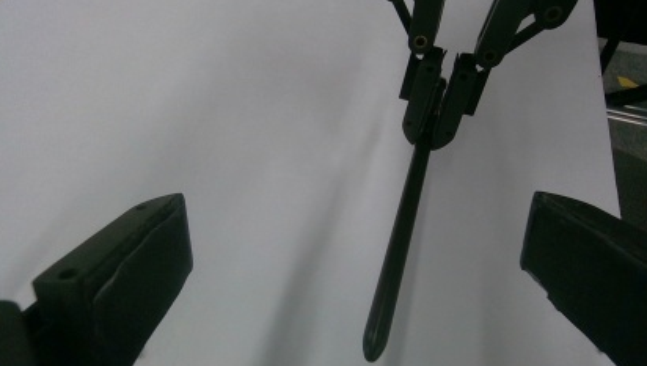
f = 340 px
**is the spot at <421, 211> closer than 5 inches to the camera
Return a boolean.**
false

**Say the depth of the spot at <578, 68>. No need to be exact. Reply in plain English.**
Seen from the camera, the spot at <578, 68> lies at a depth of 27 centimetres.

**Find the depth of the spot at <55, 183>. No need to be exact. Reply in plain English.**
From where the picture was taken, the spot at <55, 183> is about 20 centimetres away.

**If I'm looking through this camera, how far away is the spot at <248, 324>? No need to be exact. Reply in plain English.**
The spot at <248, 324> sits 17 centimetres from the camera.

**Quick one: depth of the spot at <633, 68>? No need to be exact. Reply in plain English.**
The spot at <633, 68> sits 115 centimetres from the camera.

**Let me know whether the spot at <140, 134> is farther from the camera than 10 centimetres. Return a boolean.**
true

